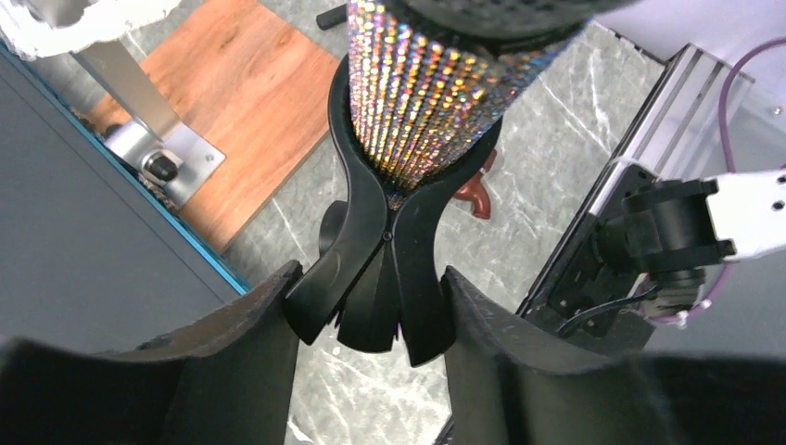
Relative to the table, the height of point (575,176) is 0 inches.
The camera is 17 inches above the table.
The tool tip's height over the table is 11 inches.
